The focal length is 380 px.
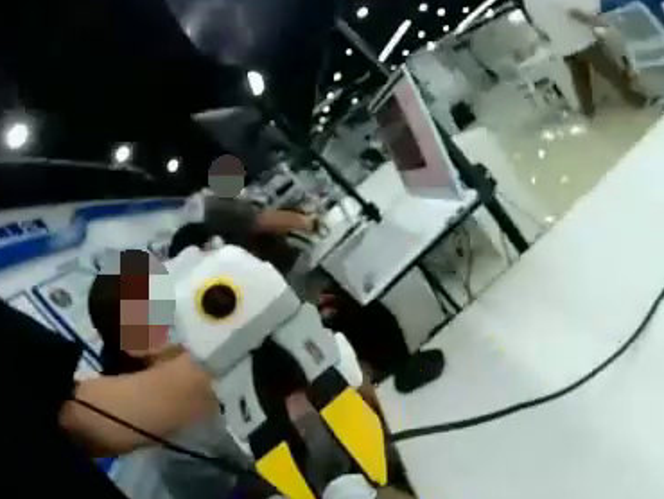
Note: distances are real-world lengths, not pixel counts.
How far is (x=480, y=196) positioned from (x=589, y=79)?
3.579m

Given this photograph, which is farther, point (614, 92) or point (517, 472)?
point (614, 92)

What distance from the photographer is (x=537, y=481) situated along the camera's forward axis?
0.893ft

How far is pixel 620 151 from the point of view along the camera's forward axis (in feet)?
6.938

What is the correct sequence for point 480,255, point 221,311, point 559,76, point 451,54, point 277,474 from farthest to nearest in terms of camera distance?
point 451,54 → point 559,76 → point 480,255 → point 221,311 → point 277,474

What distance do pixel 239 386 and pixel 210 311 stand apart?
0.163ft

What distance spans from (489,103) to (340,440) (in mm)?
5671

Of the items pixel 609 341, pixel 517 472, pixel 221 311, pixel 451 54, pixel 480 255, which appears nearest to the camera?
pixel 221 311

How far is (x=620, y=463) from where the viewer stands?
21.9 centimetres

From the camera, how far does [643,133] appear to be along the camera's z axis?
6.660ft

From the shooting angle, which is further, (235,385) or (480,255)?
(480,255)

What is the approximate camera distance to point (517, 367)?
0.425 meters

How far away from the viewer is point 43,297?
5.748 ft

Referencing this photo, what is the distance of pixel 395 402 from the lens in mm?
557

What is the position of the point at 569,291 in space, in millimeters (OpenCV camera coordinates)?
(334, 45, 459)

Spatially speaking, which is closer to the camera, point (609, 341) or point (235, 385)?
point (235, 385)

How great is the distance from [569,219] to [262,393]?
63.3 centimetres

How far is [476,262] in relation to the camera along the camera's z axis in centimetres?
227.3

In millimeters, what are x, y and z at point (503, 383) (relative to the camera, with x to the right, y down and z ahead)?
(218, 162, 423)

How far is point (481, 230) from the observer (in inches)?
84.83

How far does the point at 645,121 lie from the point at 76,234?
14.493ft

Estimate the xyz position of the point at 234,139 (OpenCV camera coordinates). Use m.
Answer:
(-0.361, -0.423, 1.352)

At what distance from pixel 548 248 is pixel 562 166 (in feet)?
8.643
